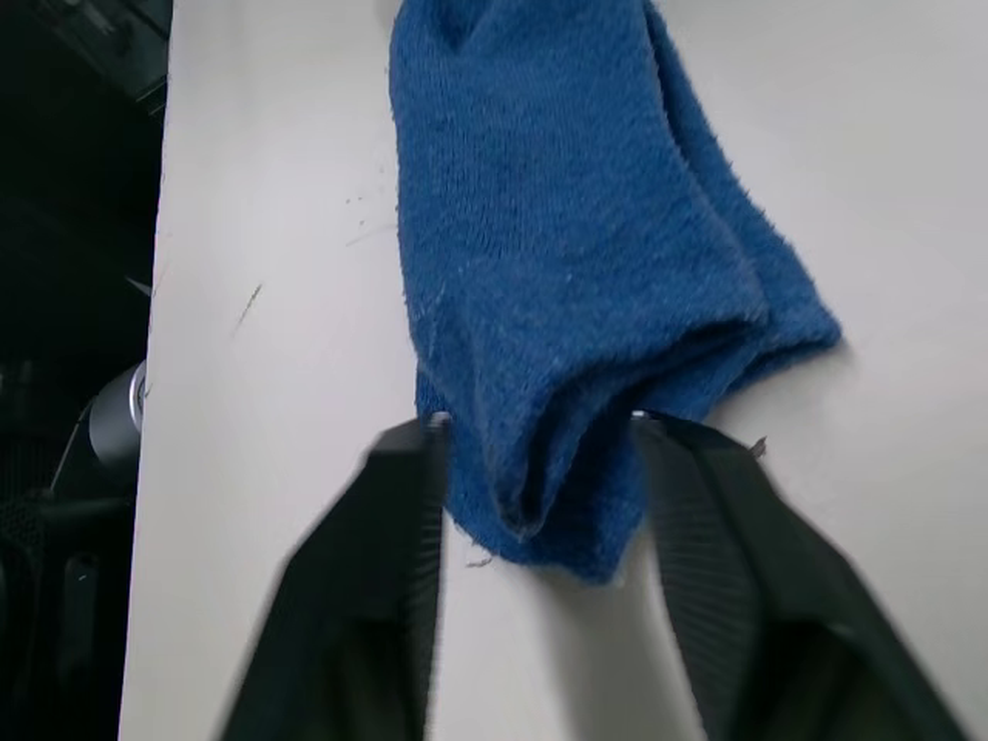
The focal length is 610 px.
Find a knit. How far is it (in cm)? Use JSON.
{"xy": [595, 270], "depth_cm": 12.3}
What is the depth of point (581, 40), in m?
0.15
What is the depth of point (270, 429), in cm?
16.5
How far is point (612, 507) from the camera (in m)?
0.11
